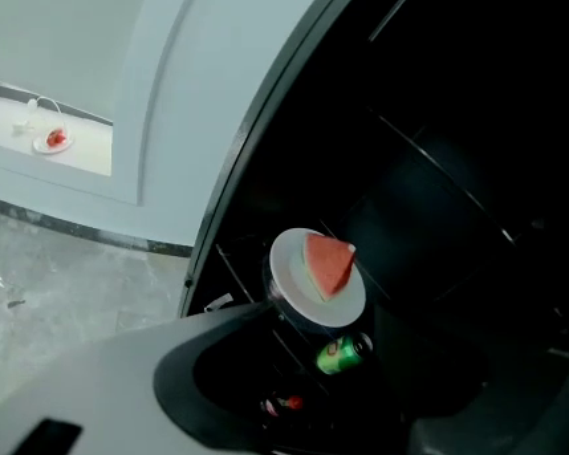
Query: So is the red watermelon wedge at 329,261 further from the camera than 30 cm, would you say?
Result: No
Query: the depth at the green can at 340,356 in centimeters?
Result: Around 34.9 cm
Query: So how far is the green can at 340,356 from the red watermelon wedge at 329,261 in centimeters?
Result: Around 23.6 cm
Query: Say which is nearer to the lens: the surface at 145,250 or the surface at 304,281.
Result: The surface at 304,281
